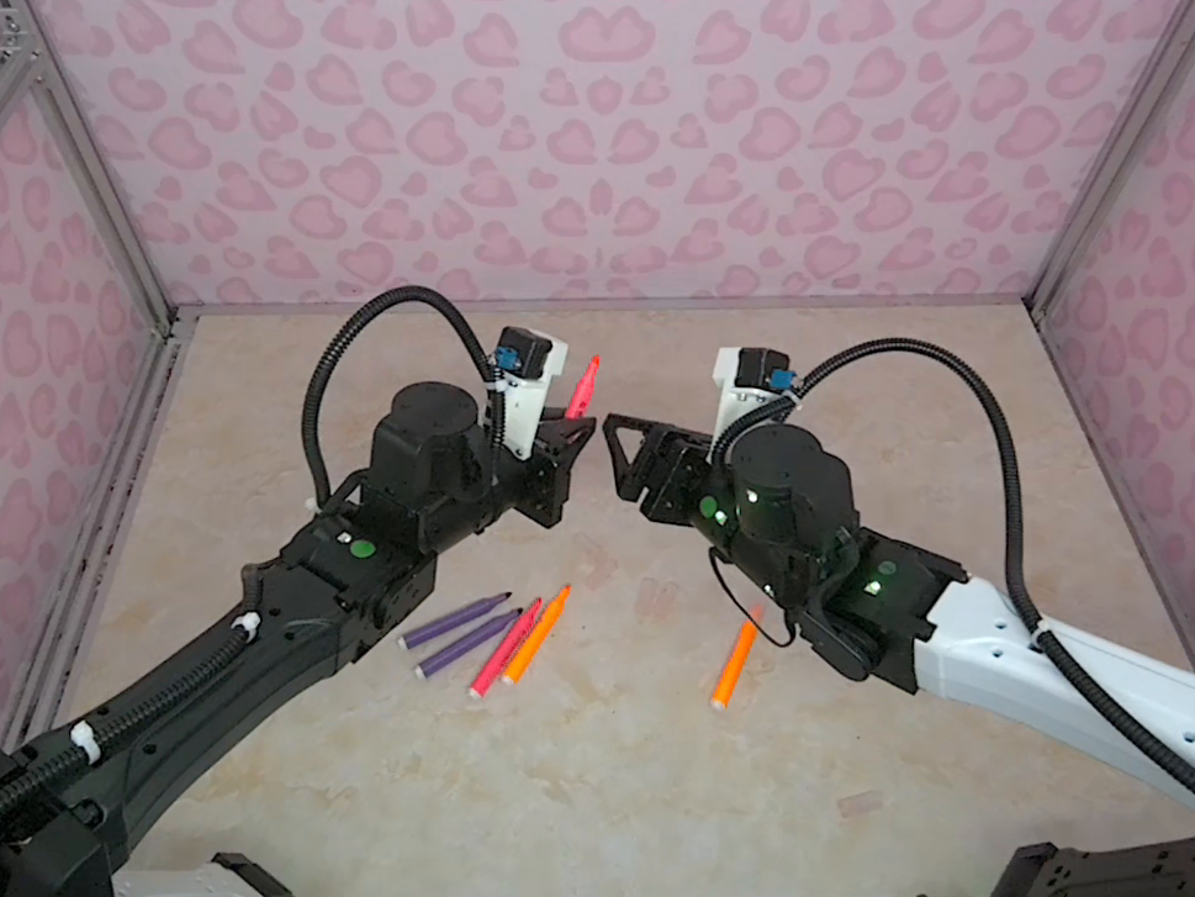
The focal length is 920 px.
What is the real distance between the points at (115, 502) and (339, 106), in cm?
52.6
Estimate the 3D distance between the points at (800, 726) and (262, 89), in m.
0.872
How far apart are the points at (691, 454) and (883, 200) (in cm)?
64.2
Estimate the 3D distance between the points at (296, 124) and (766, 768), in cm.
84.2
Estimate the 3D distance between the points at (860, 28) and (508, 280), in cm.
52.5
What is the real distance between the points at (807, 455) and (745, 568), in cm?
10.4
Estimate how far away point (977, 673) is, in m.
0.524
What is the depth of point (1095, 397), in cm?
117.2
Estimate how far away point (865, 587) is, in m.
0.573
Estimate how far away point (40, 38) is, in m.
0.947
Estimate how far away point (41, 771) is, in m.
0.429
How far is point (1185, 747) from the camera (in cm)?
44.9
